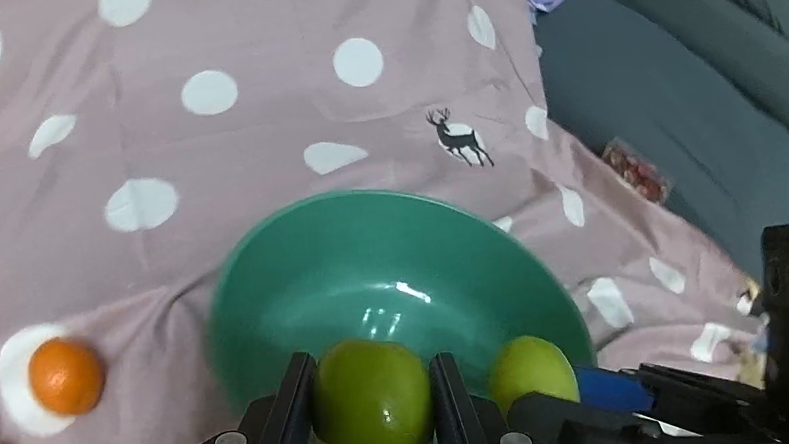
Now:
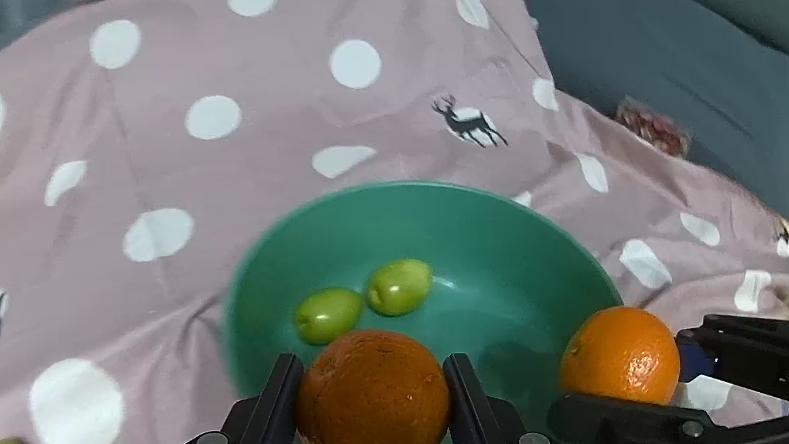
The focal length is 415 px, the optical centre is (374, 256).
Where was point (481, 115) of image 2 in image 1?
[472, 133]
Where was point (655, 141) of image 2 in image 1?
[637, 185]
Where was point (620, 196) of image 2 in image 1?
[595, 233]
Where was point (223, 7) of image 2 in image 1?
out of view
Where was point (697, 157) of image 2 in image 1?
[674, 206]
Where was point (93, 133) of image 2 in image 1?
[87, 90]
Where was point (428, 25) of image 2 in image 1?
[436, 36]
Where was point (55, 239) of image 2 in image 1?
[35, 194]
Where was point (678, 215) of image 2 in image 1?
[648, 260]
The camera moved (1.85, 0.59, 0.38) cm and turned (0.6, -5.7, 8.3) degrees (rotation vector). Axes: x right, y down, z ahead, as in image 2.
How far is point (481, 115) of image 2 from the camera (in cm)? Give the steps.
In image 1: (472, 133)
Lens distortion: too large to triangulate
Depth by eye ≈ 53.2 cm
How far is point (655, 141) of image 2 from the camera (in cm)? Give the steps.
In image 1: (637, 185)
Lens distortion: too large to triangulate
Depth by eye ≈ 48.6 cm
